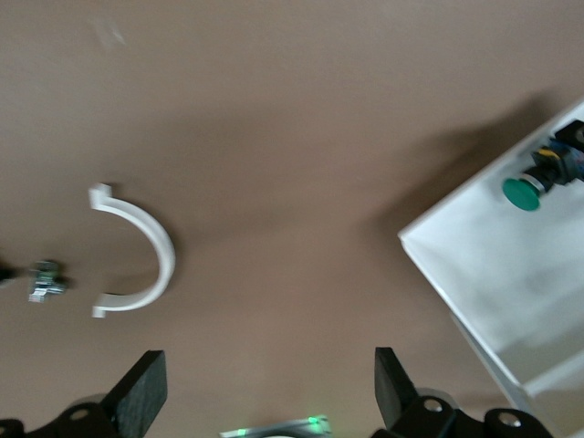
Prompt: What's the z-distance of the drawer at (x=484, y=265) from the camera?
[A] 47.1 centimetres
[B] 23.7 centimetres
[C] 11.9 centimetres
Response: A

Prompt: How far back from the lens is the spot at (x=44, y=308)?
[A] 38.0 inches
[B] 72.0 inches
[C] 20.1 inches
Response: C

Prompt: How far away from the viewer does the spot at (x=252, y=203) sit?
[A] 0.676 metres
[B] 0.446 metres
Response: B

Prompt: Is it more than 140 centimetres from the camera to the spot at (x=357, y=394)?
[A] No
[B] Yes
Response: A

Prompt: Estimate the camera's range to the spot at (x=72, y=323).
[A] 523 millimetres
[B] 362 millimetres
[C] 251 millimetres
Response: A

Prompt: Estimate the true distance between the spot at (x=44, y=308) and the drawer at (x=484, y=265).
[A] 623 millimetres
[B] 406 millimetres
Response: A

